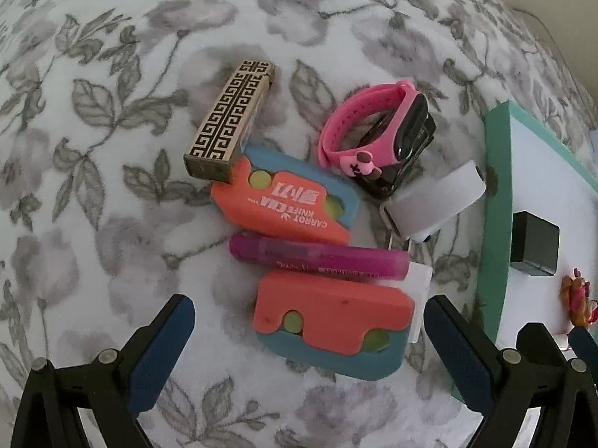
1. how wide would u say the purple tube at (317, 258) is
1.3 cm
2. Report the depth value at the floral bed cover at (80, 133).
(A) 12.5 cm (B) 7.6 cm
A
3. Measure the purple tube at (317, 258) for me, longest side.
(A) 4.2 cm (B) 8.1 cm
B
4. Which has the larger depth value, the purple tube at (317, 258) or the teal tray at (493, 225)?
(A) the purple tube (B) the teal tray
B
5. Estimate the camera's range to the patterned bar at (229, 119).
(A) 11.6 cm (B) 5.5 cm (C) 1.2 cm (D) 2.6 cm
A
